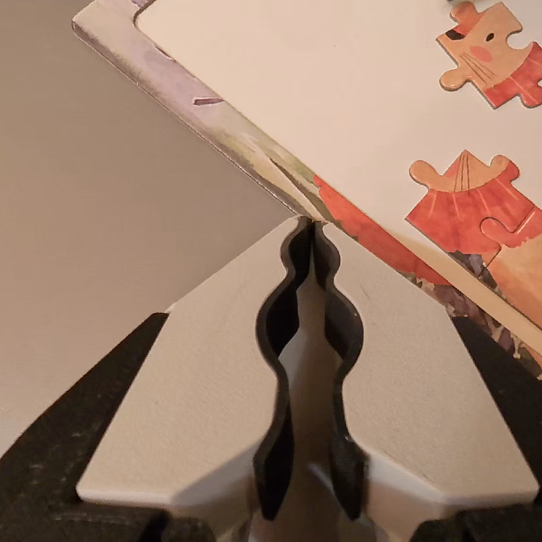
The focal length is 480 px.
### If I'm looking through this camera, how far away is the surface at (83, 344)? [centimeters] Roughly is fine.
15 centimetres.

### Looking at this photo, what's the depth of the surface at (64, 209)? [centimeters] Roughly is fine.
16 centimetres.

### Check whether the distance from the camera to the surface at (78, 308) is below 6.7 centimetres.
No.

